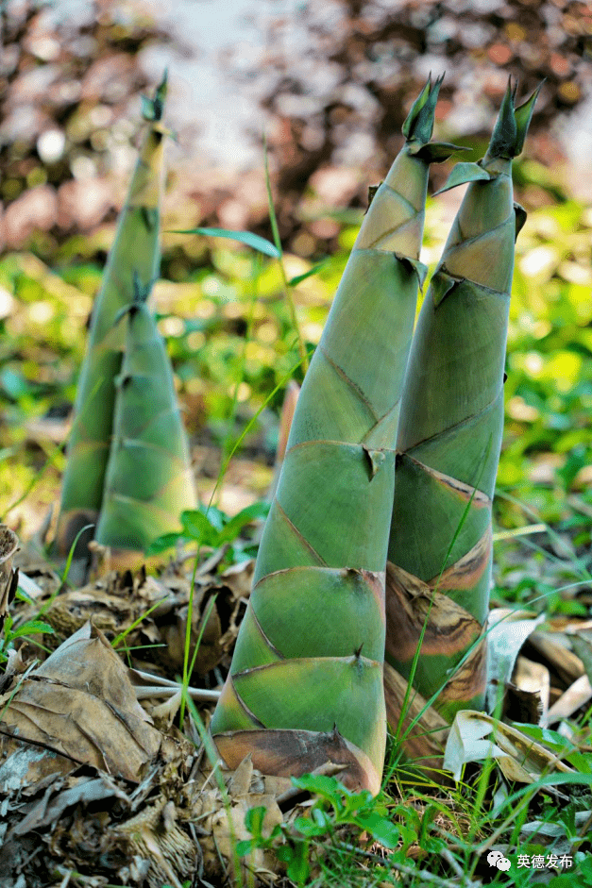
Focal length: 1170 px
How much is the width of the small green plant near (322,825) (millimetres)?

80

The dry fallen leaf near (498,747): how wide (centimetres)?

4.3

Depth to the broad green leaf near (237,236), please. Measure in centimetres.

77.5

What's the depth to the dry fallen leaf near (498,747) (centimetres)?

71.2

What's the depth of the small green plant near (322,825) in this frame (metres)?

0.610

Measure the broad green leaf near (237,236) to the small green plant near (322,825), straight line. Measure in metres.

0.379

